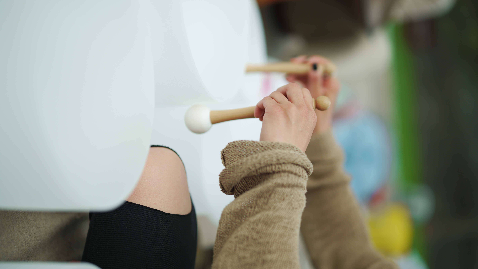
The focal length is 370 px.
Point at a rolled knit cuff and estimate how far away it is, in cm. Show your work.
Position in the image: (259, 164)
Edges: (221, 172), (306, 155)
Size in the image = √((306 - 221)² + (172 - 155)²) = 87 px
Physical size ≈ 12.0 cm
Depth = focal length · physical size / size in the image = 370 · 12.0 / 87 = 51.0 cm
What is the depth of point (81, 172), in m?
0.442
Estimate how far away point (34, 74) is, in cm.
42.9
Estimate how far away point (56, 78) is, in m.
0.441
